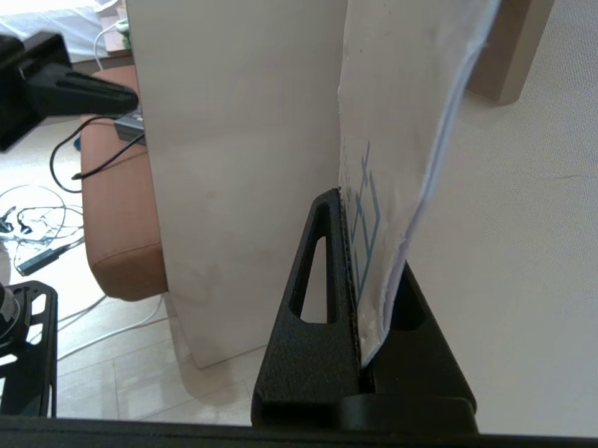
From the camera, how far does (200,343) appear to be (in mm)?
980

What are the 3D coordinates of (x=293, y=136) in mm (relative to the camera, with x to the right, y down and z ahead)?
(-11, -159, 727)

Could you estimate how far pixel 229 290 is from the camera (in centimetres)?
90.3

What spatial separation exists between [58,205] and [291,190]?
1102 millimetres

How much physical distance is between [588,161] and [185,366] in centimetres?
102.2

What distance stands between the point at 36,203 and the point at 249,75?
126.5 cm

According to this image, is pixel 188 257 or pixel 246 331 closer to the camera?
pixel 188 257

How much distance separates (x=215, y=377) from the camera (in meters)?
1.02

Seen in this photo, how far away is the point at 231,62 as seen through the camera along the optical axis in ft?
1.99

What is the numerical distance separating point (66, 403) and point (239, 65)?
37.77 inches

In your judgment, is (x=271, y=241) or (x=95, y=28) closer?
(x=271, y=241)

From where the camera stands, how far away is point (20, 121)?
28.9 cm

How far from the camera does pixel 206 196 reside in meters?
0.73

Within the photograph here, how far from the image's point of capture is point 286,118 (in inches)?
27.52

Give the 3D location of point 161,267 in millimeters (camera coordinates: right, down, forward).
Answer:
(-276, 88, 808)

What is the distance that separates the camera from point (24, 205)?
1.50 metres

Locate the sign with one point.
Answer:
(403, 124)

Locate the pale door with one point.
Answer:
[559, 217]
